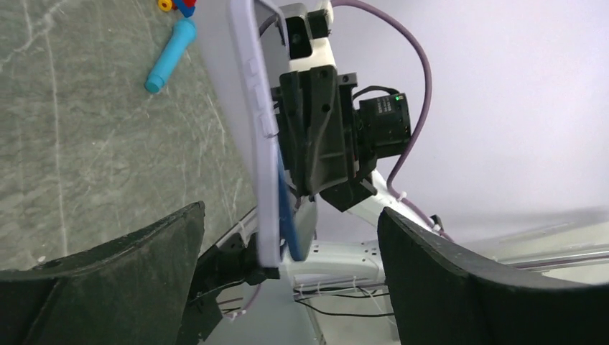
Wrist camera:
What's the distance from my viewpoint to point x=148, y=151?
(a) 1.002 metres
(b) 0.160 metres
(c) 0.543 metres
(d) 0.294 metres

c

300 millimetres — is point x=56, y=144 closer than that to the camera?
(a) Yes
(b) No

b

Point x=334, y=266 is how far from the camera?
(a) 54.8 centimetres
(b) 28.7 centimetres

a

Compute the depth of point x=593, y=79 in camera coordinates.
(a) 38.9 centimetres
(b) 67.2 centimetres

b

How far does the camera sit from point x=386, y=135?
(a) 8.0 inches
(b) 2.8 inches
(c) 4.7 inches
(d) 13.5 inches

d

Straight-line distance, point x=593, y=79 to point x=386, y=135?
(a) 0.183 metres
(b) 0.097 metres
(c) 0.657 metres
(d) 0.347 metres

c

